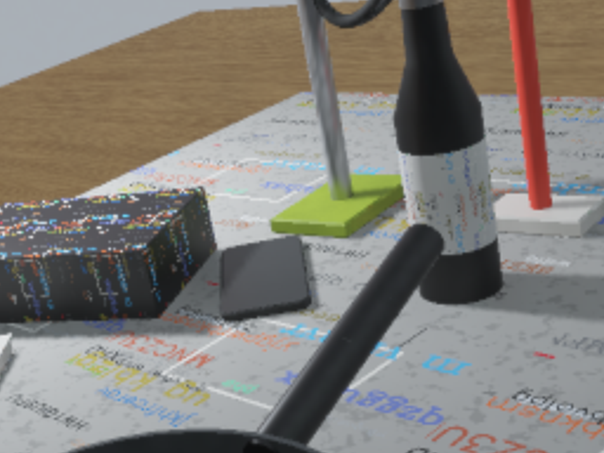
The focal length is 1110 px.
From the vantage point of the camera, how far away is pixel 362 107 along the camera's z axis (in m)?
1.40

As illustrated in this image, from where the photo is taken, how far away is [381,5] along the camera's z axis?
0.96 meters

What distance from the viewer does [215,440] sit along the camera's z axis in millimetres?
492

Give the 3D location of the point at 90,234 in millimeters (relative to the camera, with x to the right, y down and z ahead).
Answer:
(-179, 7, 941)

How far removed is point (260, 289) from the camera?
90.7 cm

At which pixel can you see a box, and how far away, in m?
(74, 258), 0.903 m

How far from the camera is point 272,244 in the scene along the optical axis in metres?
1.00

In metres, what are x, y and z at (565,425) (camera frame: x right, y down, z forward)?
(0.147, 0.114, 0.670)

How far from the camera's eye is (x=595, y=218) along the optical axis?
935 millimetres

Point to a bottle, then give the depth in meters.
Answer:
[444, 152], 0.800 meters

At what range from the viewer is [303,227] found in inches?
40.19

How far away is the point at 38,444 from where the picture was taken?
73.8 centimetres
